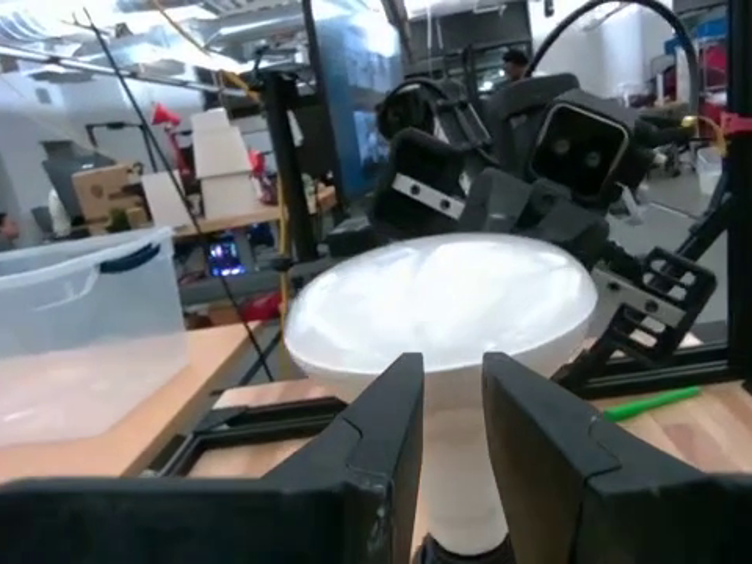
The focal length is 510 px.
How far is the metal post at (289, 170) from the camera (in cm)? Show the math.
Real size ≈ 37.2 cm
Opposite edges: (277, 72), (300, 261)
Size in pixels = √((300 - 277)² + (261 - 72)²) = 190 px
Distance = focal length · real size / size in pixels = 510 · 37.2 / 190 = 99.9 cm
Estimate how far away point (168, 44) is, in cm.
500.5
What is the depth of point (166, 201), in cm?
212.7
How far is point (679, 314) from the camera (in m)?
0.263
